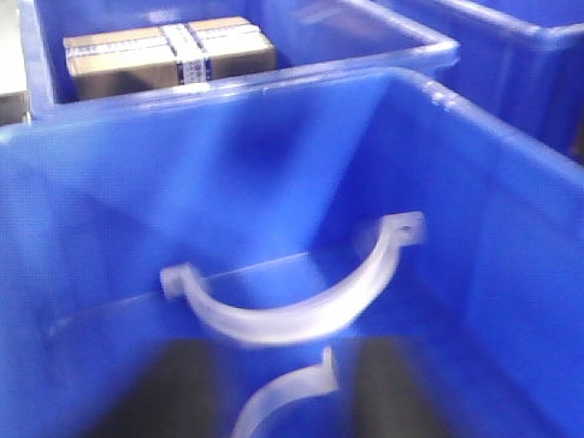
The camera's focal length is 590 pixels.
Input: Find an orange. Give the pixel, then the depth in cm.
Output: no orange in view
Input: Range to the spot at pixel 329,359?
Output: approx. 41.3 cm
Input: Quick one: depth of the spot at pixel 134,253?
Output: approx. 47.7 cm
